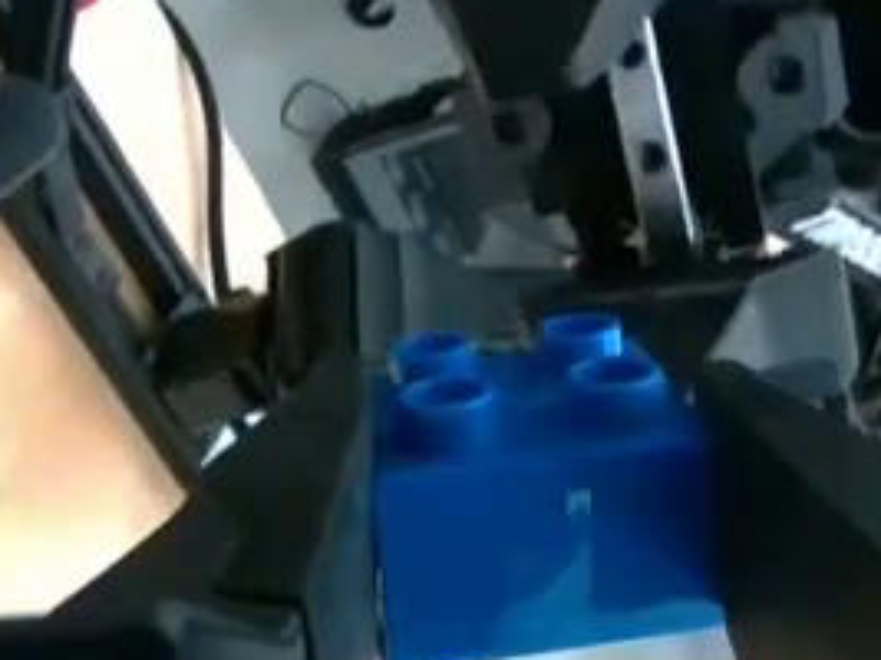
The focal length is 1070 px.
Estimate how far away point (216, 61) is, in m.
2.16
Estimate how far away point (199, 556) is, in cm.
6.4
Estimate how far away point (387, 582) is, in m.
0.09
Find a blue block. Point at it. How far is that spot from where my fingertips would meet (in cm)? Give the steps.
Where the fingertips would meet: pixel (549, 398), depth: about 10.9 cm
Blue block: pixel (539, 490), depth: about 9.3 cm
Forward = object depth - fingertip depth = 9.3 - 10.9 = -1.6 cm
Right of the fingertips: about -0.2 cm
Down from the fingertips: about 0.5 cm
Distance = sqrt(forward^2 + right^2 + down^2) = sqrt((-1.6)^2 + (-0.2)^2 + 0.5^2) = 1.7 cm
